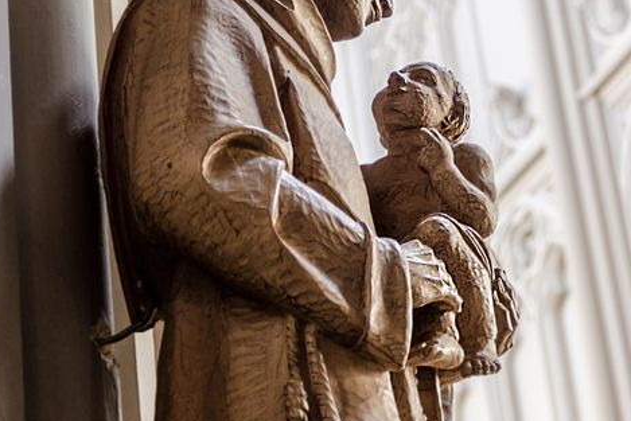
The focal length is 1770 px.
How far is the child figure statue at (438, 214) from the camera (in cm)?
184.3
